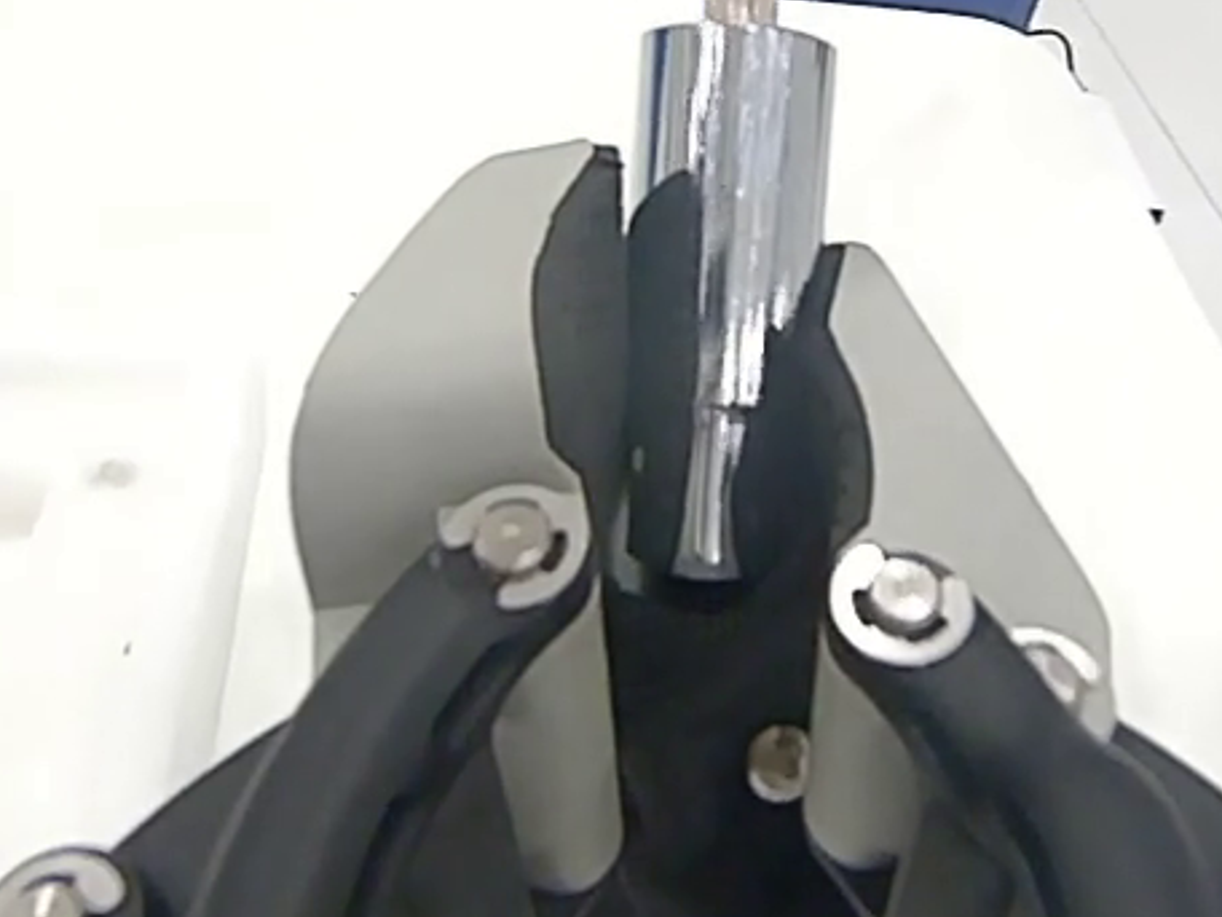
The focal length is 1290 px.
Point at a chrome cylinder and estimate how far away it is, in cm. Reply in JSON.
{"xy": [732, 97], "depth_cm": 11.7}
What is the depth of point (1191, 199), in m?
1.775
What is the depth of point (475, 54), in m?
0.581
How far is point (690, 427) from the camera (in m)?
0.110
